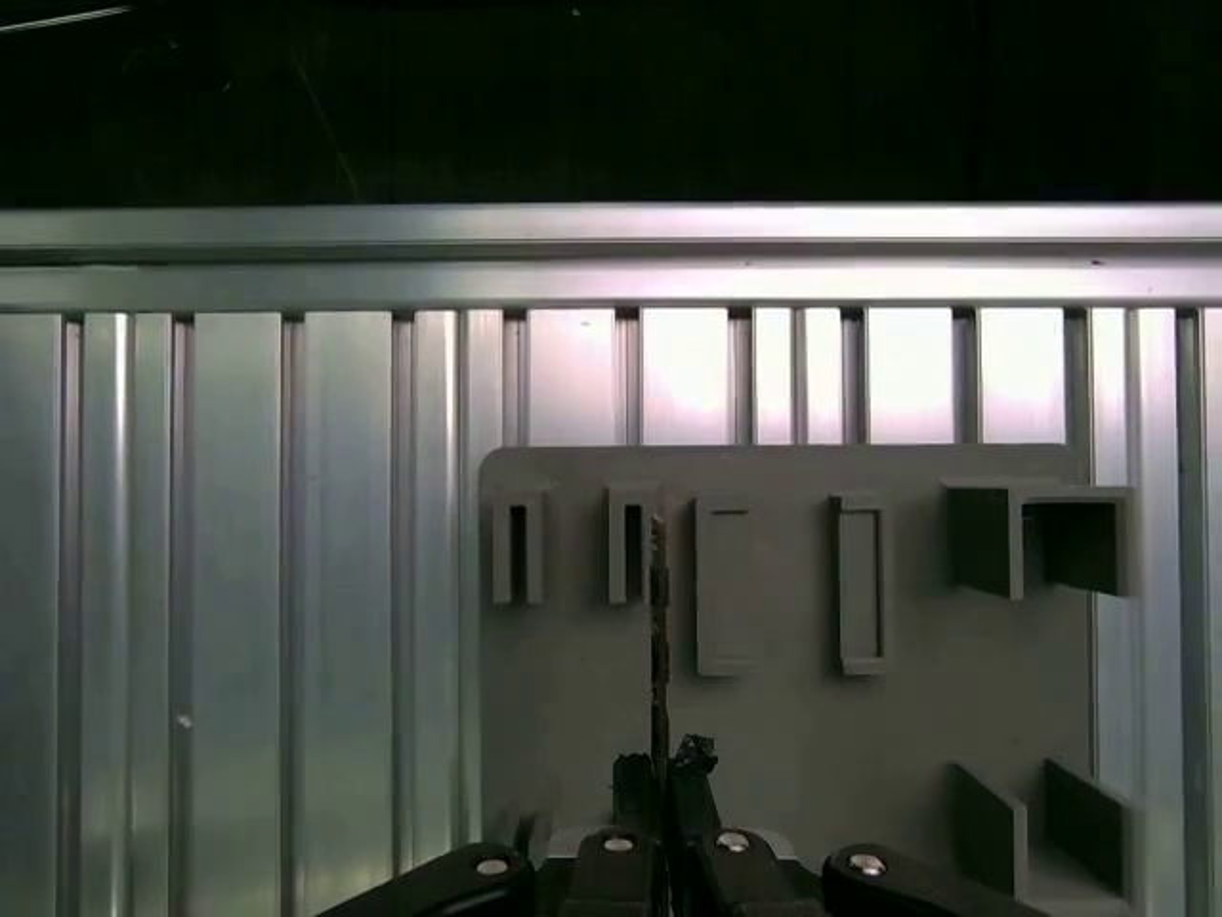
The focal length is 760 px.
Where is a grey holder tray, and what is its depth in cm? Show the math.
Location: (881, 602)
Opposite edges: (482, 680), (1089, 680)
Size in the image = 1089 - 482 = 607 px
Actual size ~ 20.8 cm
Distance from the camera = focal length * actual size / size in the image = 760 * 20.8 / 607 = 26.0 cm
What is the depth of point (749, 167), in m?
1.004
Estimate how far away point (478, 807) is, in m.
0.262
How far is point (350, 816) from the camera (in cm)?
26.3
